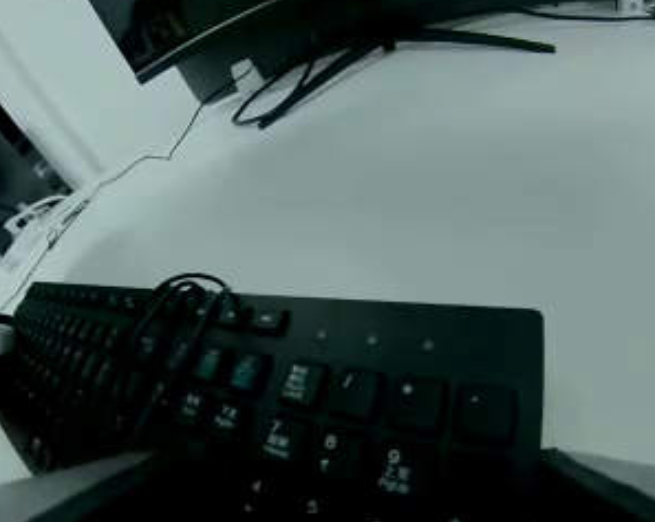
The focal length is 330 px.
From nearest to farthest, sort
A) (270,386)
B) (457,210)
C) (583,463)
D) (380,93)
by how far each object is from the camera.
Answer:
(583,463) < (270,386) < (457,210) < (380,93)

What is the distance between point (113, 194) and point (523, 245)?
53.5cm

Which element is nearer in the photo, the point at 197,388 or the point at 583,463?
the point at 583,463

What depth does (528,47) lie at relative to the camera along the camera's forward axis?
0.29 metres

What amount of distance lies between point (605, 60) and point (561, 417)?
347 mm

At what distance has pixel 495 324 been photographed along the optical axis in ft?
0.32

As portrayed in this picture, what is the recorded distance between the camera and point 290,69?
0.47 meters

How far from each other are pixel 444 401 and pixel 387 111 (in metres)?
0.27

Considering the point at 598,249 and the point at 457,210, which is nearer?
the point at 598,249

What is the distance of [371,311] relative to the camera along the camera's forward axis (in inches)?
4.67

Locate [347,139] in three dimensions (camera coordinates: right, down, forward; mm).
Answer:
(16, -103, 276)

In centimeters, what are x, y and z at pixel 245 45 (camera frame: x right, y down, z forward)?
(-12.0, -31.4, 44.1)

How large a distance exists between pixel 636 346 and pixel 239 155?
355 mm

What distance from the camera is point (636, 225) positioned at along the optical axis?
0.12m

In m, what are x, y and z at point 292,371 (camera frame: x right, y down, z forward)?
(-0.013, 0.038, 0.111)

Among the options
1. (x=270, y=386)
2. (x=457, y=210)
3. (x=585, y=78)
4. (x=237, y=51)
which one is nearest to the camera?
(x=270, y=386)

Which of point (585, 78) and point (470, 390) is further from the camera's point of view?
point (585, 78)

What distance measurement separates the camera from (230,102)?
0.52 meters

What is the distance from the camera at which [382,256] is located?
173 mm

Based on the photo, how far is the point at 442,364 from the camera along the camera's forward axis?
0.314 feet

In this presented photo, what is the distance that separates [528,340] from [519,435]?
3.1 centimetres

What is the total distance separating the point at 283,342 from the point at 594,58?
382mm

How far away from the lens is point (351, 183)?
0.23 m
